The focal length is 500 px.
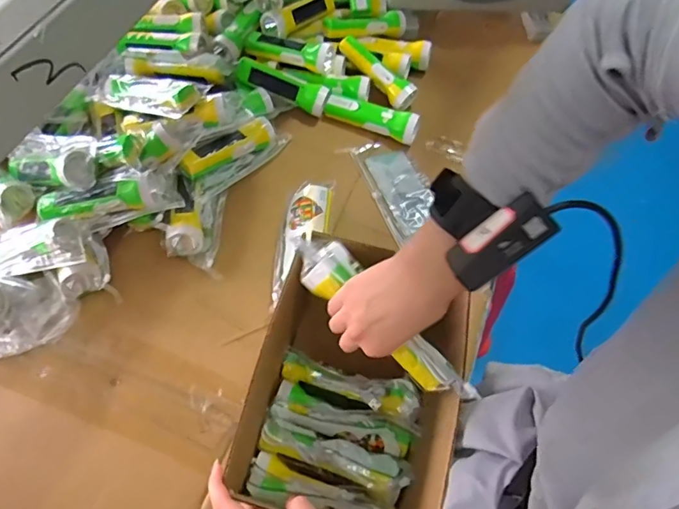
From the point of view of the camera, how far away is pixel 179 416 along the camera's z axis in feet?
2.053

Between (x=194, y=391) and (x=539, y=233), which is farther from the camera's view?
(x=194, y=391)

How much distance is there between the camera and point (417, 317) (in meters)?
0.410

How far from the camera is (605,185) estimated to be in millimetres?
372

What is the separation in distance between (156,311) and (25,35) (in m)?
0.494

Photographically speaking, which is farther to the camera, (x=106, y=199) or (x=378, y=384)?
(x=106, y=199)

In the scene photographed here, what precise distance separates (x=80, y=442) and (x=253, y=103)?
57.7 centimetres

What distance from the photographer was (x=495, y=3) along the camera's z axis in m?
1.071

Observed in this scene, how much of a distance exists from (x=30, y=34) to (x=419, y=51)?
0.807 m

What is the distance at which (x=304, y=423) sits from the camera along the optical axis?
57.8 centimetres

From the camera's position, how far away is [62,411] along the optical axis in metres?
0.621

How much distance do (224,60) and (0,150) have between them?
66.9 centimetres

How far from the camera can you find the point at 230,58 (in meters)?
0.882

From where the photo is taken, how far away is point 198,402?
633mm

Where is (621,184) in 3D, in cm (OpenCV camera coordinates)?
(20.0, -5.0, 36.4)

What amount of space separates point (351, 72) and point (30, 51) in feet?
2.536

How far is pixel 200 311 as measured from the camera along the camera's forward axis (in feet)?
2.255

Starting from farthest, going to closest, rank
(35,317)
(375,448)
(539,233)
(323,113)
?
1. (323,113)
2. (35,317)
3. (375,448)
4. (539,233)

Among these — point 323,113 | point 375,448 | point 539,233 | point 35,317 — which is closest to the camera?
point 539,233

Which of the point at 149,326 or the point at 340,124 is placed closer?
the point at 149,326

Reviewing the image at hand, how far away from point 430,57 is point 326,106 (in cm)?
23.5

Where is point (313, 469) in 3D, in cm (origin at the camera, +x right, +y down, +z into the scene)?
(-3.0, 24.3, 56.0)

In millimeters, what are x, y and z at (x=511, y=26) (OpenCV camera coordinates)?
(368, -489, 1085)
